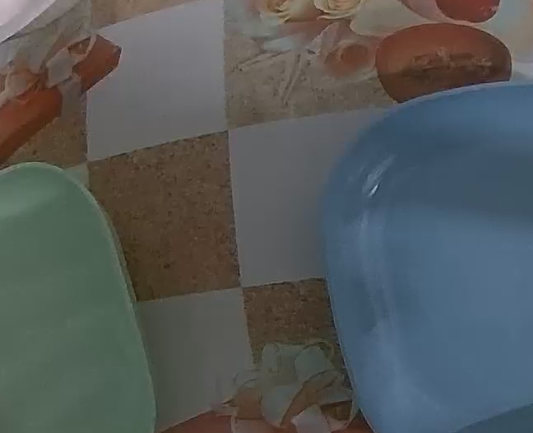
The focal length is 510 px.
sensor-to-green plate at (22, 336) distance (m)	0.22
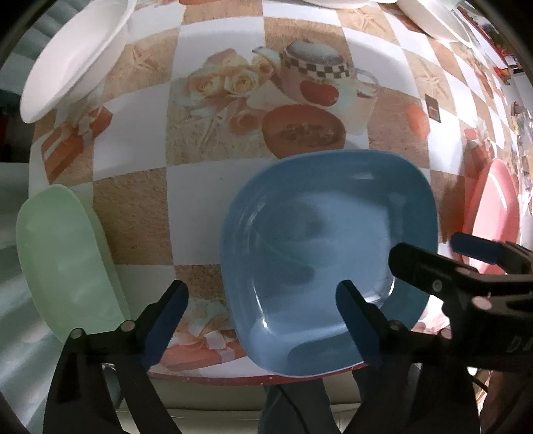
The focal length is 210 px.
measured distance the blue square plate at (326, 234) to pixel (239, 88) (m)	0.10
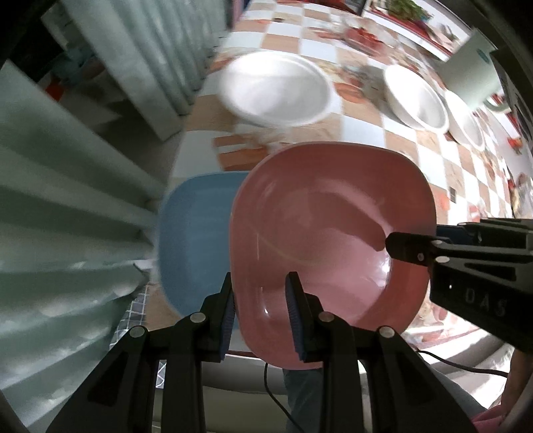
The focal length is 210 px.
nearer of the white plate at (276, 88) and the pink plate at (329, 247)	pink plate
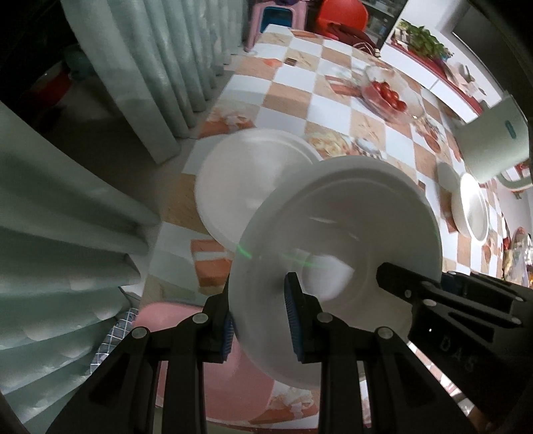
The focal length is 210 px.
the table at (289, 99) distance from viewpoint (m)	0.26
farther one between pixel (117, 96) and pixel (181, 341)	pixel (117, 96)
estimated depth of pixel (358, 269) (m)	0.16
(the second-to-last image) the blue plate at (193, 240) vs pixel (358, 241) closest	pixel (358, 241)
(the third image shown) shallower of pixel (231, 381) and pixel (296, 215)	pixel (296, 215)
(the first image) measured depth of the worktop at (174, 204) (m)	0.21
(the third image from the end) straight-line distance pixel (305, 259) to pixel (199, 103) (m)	0.11
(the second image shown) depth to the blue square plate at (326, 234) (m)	0.12
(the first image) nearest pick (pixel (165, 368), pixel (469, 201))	pixel (469, 201)
